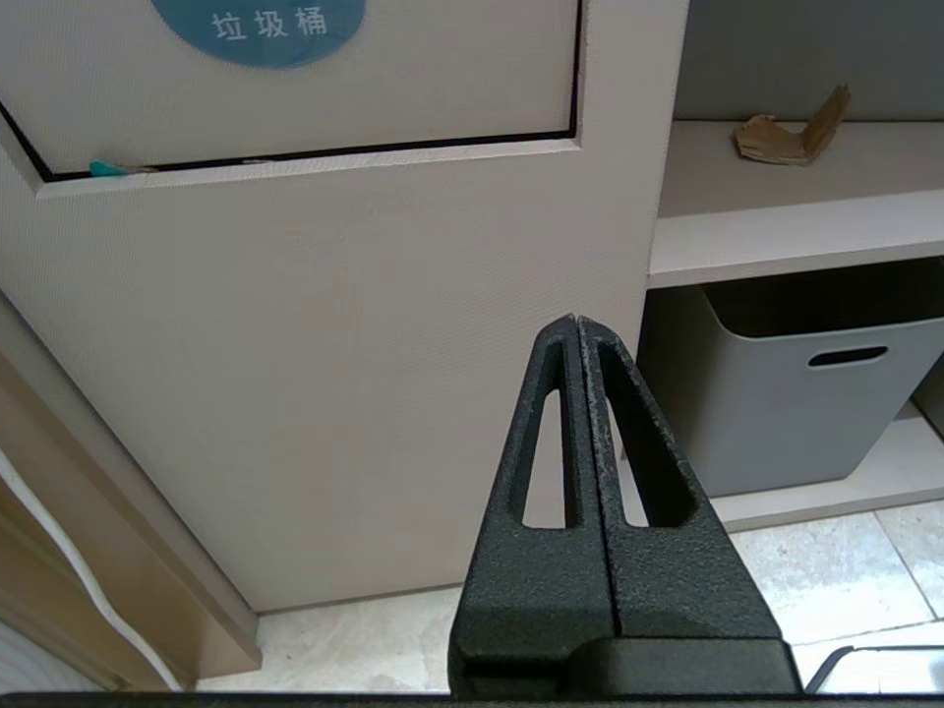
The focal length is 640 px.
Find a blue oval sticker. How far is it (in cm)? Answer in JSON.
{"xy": [257, 32], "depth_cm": 31.1}
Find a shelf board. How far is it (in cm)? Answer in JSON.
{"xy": [912, 473], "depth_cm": 82.9}
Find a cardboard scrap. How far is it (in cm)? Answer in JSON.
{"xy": [768, 144], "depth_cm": 60.5}
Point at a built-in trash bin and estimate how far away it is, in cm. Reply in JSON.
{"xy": [785, 357], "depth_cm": 61.1}
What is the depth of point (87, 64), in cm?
31.2
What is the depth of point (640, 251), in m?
0.45
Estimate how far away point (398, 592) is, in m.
0.77
